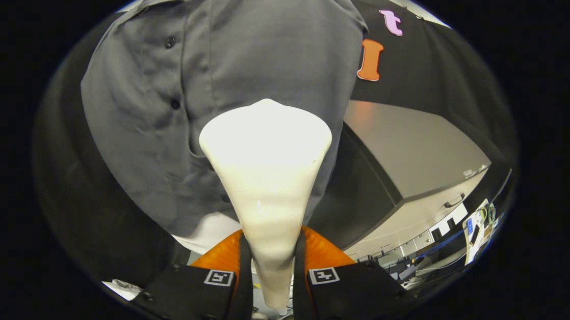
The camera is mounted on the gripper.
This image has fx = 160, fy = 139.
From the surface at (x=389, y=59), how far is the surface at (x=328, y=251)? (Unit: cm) Straight line: 121.5 cm.
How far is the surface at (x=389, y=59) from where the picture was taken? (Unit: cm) That's 68.8 cm.
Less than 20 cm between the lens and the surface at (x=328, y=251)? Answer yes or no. Yes.
